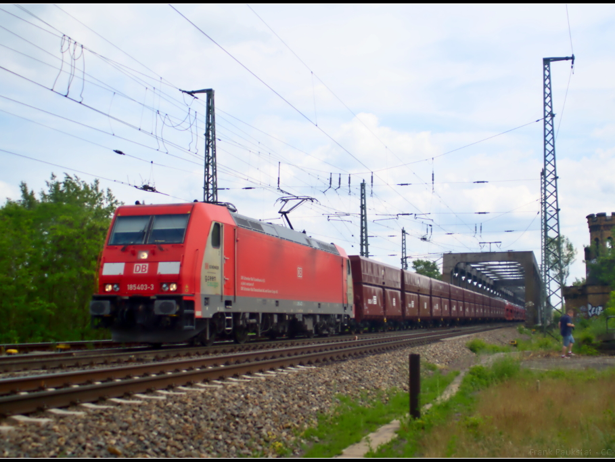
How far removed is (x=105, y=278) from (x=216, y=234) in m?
2.91

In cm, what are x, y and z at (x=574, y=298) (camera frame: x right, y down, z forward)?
(2293, 578, 4593)

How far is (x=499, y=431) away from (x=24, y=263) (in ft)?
63.7

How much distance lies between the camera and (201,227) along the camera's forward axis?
13.4 m

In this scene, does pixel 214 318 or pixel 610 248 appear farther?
pixel 610 248

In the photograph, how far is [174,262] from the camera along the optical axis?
1279 cm

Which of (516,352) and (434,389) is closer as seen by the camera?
(434,389)

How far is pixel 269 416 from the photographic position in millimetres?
7526

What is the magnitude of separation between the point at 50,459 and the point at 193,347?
10027mm

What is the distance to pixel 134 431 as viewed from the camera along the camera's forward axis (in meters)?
5.76

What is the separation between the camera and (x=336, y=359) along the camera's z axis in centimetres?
1345

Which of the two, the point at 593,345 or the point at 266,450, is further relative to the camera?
the point at 593,345

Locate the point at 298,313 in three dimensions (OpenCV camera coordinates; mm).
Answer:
(-317, 2972, 19236)

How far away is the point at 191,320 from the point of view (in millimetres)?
13133

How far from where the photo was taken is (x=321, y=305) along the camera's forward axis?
21200mm

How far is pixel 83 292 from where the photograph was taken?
71.9ft

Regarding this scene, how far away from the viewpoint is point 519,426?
286 inches

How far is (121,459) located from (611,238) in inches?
2145

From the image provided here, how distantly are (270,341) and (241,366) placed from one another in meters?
7.45

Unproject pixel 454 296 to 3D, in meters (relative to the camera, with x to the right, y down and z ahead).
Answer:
(12.57, 5.57, 45.71)

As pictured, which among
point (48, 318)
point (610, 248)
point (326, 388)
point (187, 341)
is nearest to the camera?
point (326, 388)

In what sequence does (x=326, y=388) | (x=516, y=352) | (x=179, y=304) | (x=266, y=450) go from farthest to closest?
(x=516, y=352), (x=179, y=304), (x=326, y=388), (x=266, y=450)

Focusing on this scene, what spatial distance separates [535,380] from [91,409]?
326 inches
